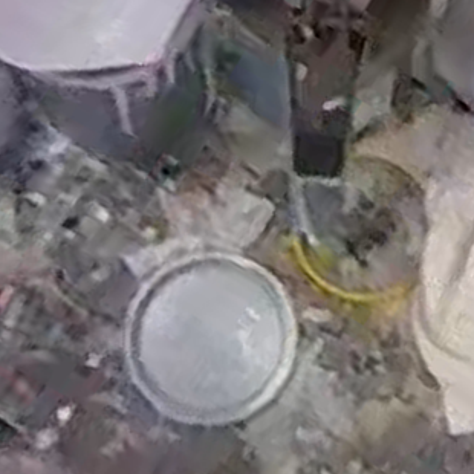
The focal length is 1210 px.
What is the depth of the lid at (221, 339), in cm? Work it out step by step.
Edge pixels: (123, 339), (299, 339)
True size ~ 10.0 cm
Apparent size = 299 - 123 = 176 px
Distance = focal length * true size / apparent size = 1210 * 10.0 / 176 = 68.8 cm
